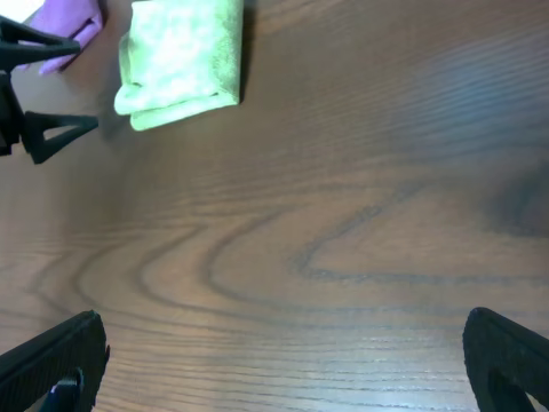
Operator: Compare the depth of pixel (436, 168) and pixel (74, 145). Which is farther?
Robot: Pixel (74, 145)
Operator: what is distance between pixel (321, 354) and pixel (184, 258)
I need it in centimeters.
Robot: 15.9 cm
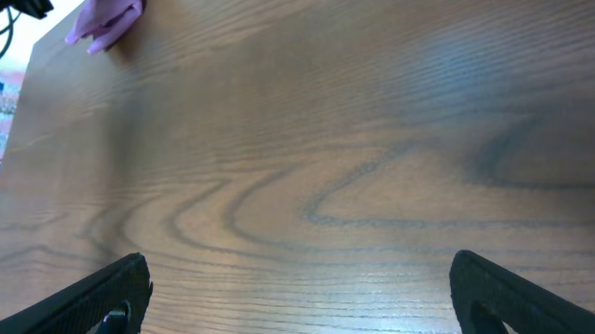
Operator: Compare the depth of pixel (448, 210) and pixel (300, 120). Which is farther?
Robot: Pixel (300, 120)
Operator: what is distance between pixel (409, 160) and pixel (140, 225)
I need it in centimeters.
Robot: 34.6 cm
